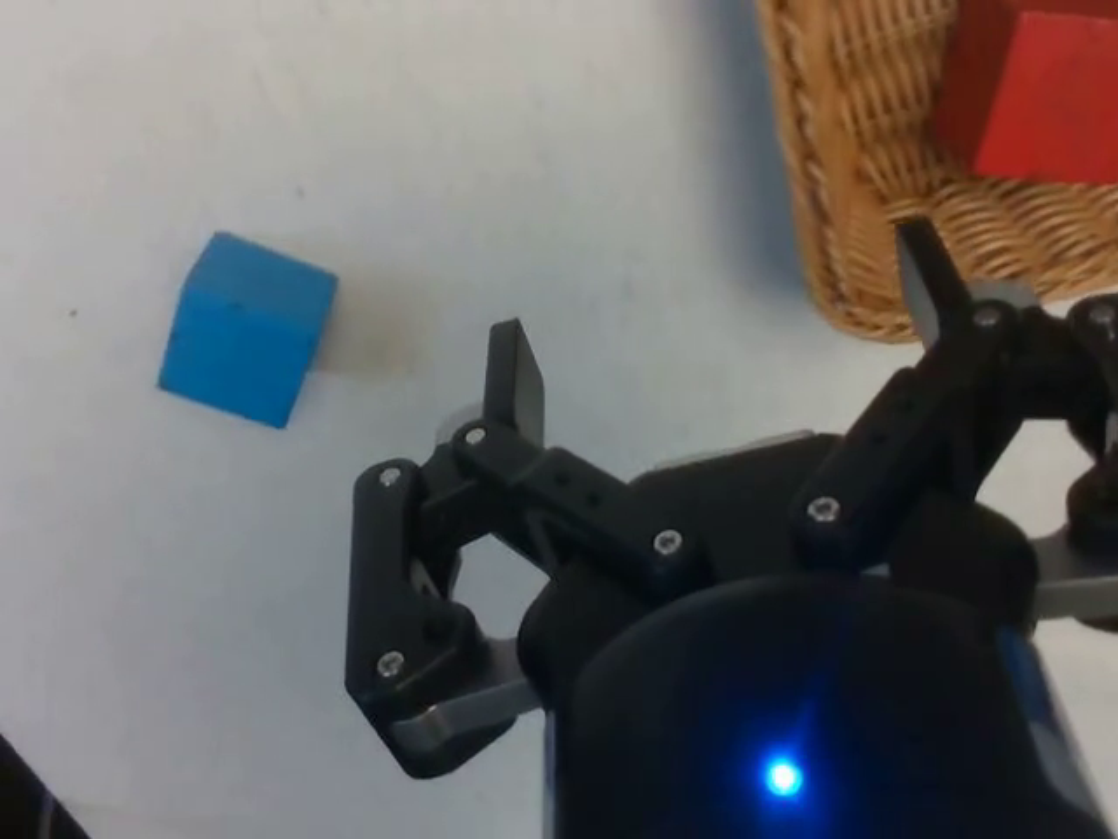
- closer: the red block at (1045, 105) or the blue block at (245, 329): red block
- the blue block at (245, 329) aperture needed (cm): 5.1
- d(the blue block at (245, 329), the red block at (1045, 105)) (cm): 27.7
